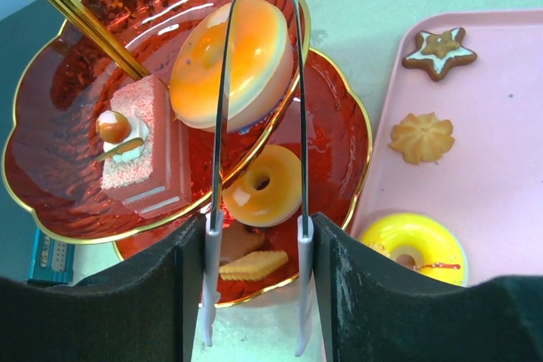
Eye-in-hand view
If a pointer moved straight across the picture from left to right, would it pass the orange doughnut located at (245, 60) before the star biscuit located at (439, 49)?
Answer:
Yes.
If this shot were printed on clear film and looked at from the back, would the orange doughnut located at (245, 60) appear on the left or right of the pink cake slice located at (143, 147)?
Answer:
Left.
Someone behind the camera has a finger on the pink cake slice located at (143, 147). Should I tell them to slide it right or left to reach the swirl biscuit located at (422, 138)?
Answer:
Right.
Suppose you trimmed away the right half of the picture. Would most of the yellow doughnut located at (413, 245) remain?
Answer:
No.
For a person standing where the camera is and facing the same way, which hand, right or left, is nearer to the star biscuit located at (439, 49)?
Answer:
Right.
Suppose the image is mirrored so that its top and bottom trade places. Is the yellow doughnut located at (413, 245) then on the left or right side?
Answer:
Right.
